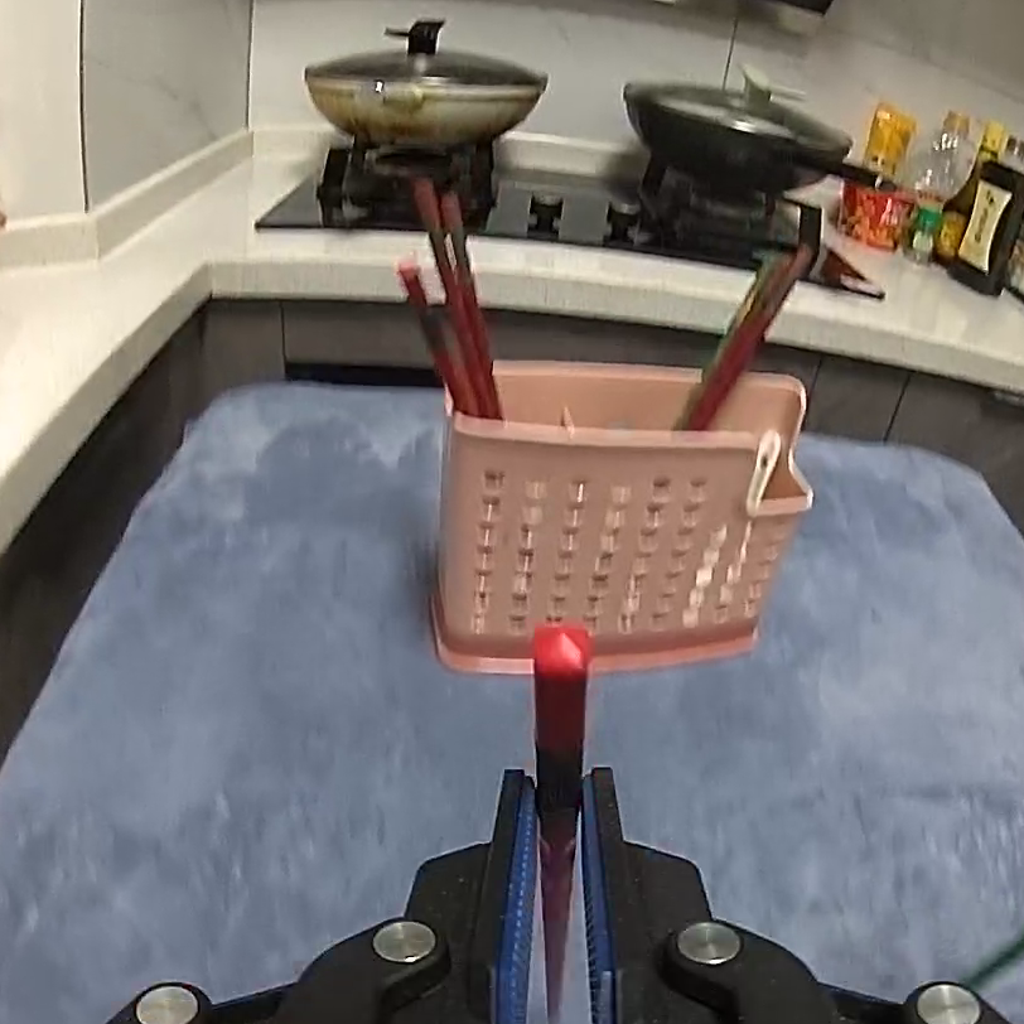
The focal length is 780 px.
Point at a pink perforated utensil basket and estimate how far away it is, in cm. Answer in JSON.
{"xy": [621, 525], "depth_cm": 35.6}
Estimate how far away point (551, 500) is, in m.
0.340
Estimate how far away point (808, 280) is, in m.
0.851
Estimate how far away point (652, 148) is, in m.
0.925
